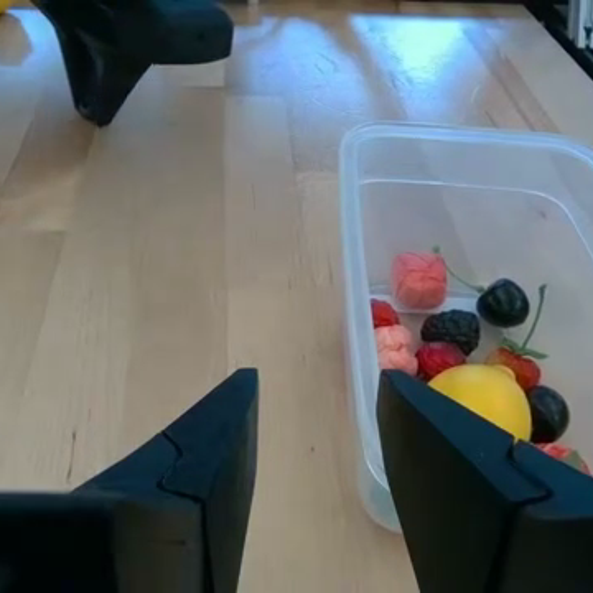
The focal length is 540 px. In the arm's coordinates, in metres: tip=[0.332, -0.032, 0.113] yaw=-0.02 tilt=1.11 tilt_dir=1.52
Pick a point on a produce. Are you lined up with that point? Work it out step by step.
Produce: at (450, 326)
Spot straight below the gripper: (271, 584)
Error right in the picture ≈ 0.091 m
Error up in the picture ≈ 0.117 m
Picture right, in the arm's axes = (cos(yaw), sin(yaw)) = (cos(-0.02), sin(-0.02)) = (1.000, -0.020)
Picture up, in the arm's axes = (-sin(yaw), cos(yaw)) = (0.020, 1.000)
Move = error right · picture right + error up · picture up = 0.091 · (1.000, -0.020) + 0.117 · (0.020, 1.000) = (0.093, 0.115) m
Goal = tip + move = (0.332, -0.032) + (0.093, 0.115) = (0.425, 0.083) m
Distance to move = √(0.093² + 0.115²) = 0.148 m
Lined up (within 0.02 m)? 0.148 ≥ 0.02, so no
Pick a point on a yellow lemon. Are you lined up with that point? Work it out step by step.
Yellow lemon: at (480, 386)
Spot straight below the gripper: (271, 584)
Error right in the picture ≈ 0.089 m
Error up in the picture ≈ 0.071 m
Picture right, in the arm's axes = (cos(yaw), sin(yaw)) = (cos(-0.02), sin(-0.02)) = (1.000, -0.020)
Picture up, in the arm's axes = (-sin(yaw), cos(yaw)) = (0.020, 1.000)
Move = error right · picture right + error up · picture up = 0.089 · (1.000, -0.020) + 0.071 · (0.020, 1.000) = (0.090, 0.069) m
Goal = tip + move = (0.332, -0.032) + (0.090, 0.069) = (0.422, 0.037) m
Distance to move = √(0.090² + 0.069²) = 0.113 m
Lined up (within 0.02 m)? 0.113 ≥ 0.02, so no
